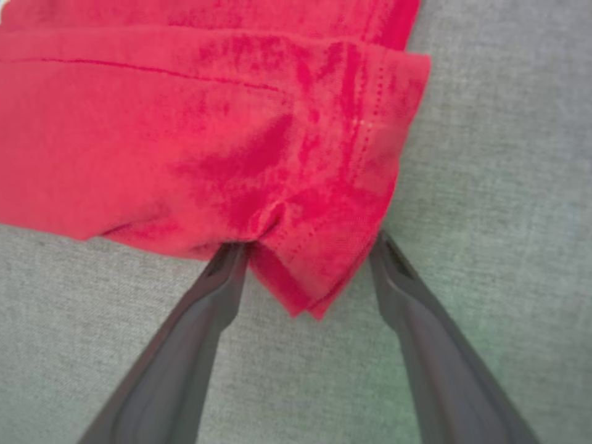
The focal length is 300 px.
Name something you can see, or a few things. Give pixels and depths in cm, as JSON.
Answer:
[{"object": "hem", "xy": [312, 271], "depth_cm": 9.1}]

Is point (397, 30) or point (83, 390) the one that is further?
point (83, 390)

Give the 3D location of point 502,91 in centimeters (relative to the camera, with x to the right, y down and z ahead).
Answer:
(6.3, -4.0, 8.7)

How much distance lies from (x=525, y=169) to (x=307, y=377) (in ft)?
0.32

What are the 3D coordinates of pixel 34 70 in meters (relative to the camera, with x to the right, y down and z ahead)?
(-0.089, -0.052, 0.100)

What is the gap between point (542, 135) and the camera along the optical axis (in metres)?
0.09

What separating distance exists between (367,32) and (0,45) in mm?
127

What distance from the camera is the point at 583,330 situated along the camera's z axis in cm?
8.9

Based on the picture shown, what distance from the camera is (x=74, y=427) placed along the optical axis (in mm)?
126

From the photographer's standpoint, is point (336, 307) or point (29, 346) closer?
point (336, 307)

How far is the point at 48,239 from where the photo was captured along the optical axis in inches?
4.50

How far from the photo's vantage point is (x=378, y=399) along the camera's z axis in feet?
0.33

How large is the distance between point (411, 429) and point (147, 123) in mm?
136

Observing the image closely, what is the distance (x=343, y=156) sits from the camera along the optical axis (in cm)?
8.9

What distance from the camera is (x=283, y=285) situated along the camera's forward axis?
0.10 meters

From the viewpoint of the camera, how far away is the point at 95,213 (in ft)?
0.34
